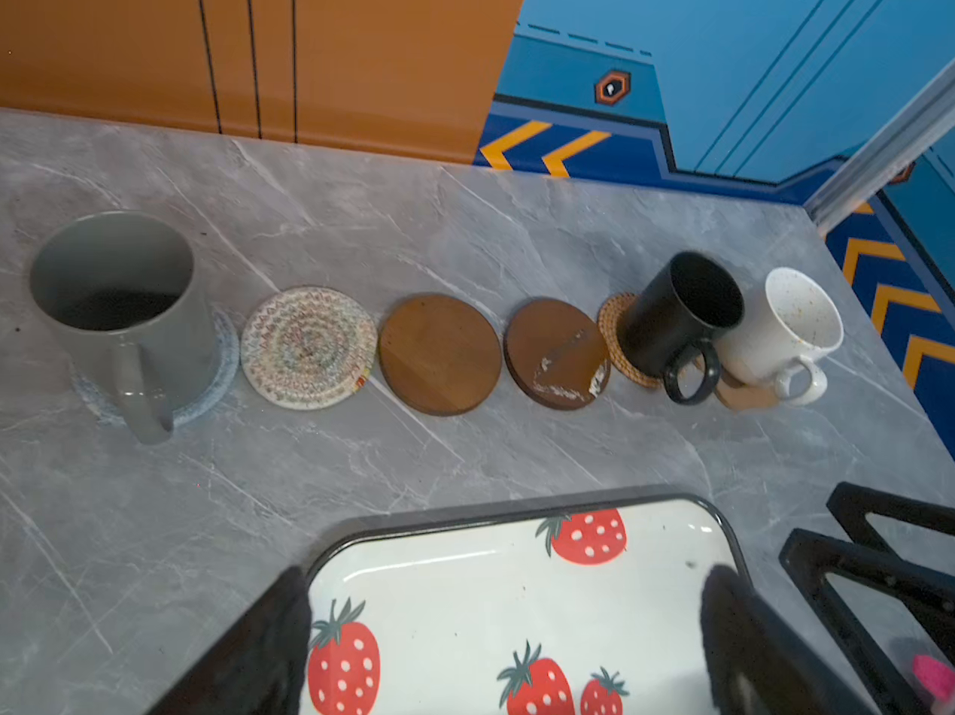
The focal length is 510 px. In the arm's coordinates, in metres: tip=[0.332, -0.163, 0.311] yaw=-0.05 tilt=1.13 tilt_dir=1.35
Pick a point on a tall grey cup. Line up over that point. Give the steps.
Tall grey cup: pixel (113, 277)
Going straight down, the gripper lands at: (345, 678)
Offset right in the picture ≈ -0.183 m
Offset up in the picture ≈ 0.193 m
Picture right, in the arm's axes = (cos(yaw), sin(yaw)) = (cos(-0.05), sin(-0.05)) = (0.999, -0.050)
Picture up, in the arm's axes = (-sin(yaw), cos(yaw)) = (0.050, 0.999)
Move = offset right · picture right + offset up · picture up = -0.183 · (0.999, -0.050) + 0.193 · (0.050, 0.999) = (-0.173, 0.202) m
Goal = tip + move = (0.332, -0.163) + (-0.173, 0.202) = (0.159, 0.039) m
Distance to move = √((-0.173)² + 0.202²) = 0.266 m
Already lined up (within 0.02 m)? 0.266 ≥ 0.02, so no
